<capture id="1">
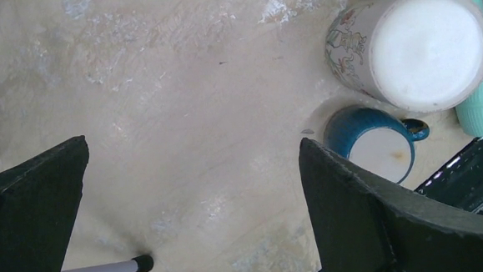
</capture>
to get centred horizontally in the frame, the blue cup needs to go left.
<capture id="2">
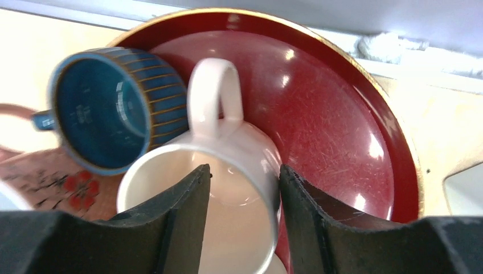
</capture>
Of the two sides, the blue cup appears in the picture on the left.
